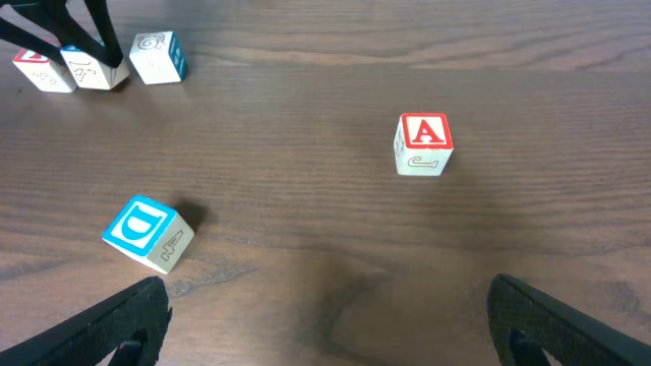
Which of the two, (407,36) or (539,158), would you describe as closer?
(539,158)

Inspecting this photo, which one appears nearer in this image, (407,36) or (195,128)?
(195,128)

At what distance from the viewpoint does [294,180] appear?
0.737 ft

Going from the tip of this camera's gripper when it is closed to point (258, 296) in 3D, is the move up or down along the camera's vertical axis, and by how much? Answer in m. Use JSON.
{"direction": "down", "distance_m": 0.030}

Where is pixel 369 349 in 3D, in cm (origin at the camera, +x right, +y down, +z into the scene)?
(2.5, 8.7, 17.1)

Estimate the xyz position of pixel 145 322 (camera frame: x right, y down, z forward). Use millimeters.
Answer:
(-45, 36, 84)

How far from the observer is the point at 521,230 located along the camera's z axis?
0.203 metres

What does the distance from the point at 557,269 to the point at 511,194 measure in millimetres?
52

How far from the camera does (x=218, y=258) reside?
0.647 feet

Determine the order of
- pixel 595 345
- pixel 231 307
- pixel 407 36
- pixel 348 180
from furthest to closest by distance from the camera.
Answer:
pixel 407 36, pixel 348 180, pixel 231 307, pixel 595 345

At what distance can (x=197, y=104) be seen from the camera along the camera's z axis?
26.4 centimetres

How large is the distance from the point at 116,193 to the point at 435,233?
21.2 centimetres

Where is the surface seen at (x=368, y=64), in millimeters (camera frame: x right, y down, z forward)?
(40, -102, 286)

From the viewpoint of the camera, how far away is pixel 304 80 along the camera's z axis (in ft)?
0.907

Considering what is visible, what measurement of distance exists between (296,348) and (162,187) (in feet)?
0.449

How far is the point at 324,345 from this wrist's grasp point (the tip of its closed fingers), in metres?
0.092

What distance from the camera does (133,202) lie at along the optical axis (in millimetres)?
183

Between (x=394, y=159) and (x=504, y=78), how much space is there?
0.423 feet

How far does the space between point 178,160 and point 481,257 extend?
0.211m

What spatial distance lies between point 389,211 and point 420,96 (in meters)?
0.109

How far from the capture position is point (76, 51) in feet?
0.785

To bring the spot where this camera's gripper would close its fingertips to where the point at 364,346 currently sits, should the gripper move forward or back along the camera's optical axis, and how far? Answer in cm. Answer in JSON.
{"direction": "forward", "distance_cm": 7.6}

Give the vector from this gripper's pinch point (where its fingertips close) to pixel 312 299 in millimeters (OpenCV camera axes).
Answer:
(-5, 31, 89)

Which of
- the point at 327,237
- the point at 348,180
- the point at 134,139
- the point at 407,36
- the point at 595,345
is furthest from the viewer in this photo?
the point at 407,36

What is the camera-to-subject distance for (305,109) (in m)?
0.259

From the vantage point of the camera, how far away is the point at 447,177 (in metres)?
0.224
